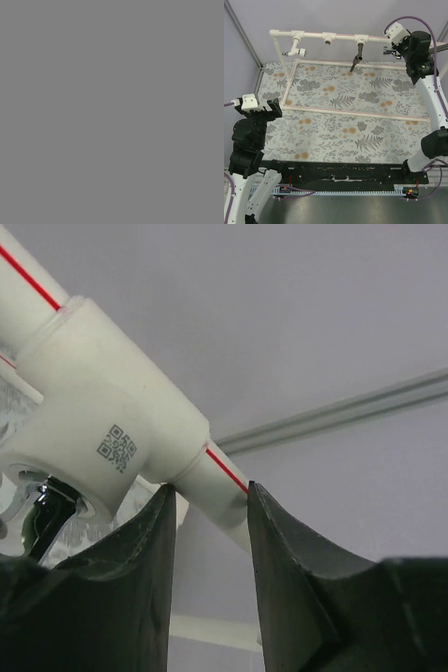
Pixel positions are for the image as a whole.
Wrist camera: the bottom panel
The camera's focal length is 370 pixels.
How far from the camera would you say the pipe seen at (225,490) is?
15.2 centimeters.
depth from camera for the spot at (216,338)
48.2 centimeters.
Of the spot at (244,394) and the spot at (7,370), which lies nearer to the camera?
The spot at (7,370).
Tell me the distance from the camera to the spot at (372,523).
44.8 centimeters.
